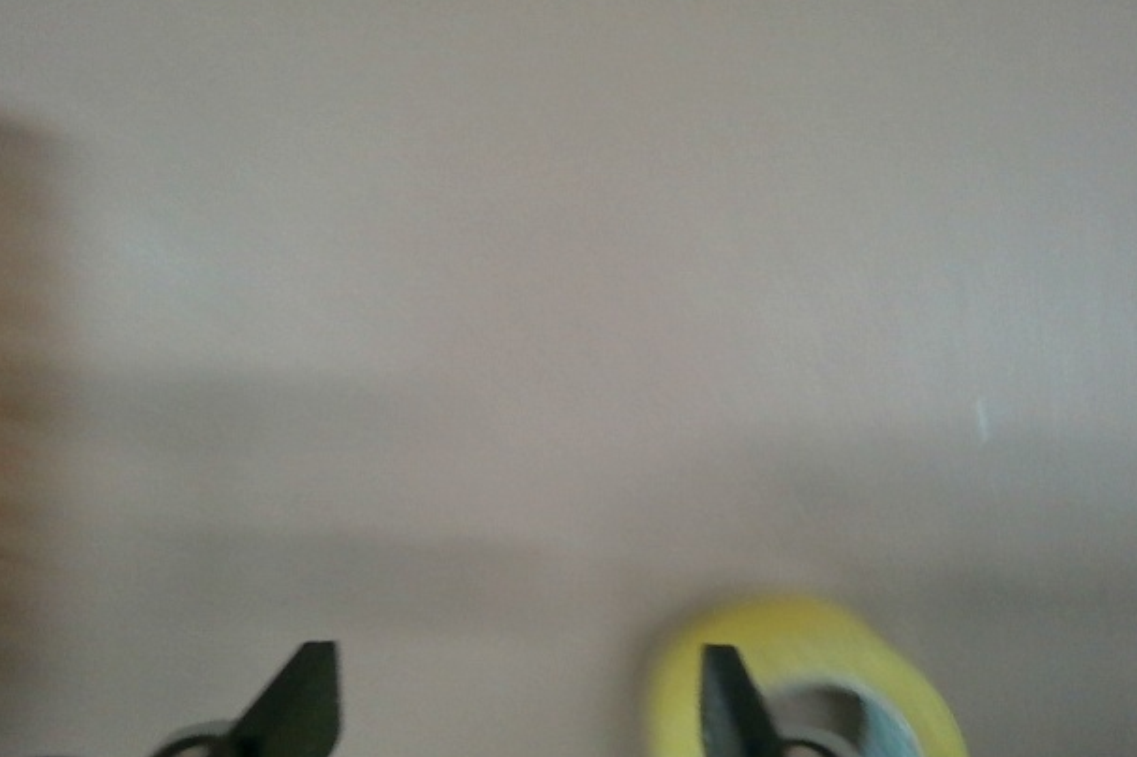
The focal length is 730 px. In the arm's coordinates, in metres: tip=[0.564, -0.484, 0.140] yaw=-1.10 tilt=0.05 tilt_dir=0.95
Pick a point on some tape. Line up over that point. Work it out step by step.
Tape: at (806, 624)
Going straight down, the gripper lands at: (546, 559)
Gap right in the image ≈ 0.100 m
Gap up in the image ≈ -0.023 m
Image right, in the arm's axes = (cos(yaw), sin(yaw)) = (cos(-1.10), sin(-1.10)) = (0.454, -0.891)
Image up, in the arm's axes = (-sin(yaw), cos(yaw)) = (0.891, 0.454)
Move = gap right × image right + gap up × image up = 0.100 × (0.454, -0.891) + (-0.023) × (0.891, 0.454) = (0.025, -0.100) m
Target = tip + move = (0.564, -0.484) + (0.025, -0.100) = (0.589, -0.584) m
Length of the move = √(0.025² + (-0.100)²) = 0.103 m
Lined up before the move (within 0.02 m)? 0.103 ≥ 0.02, so no
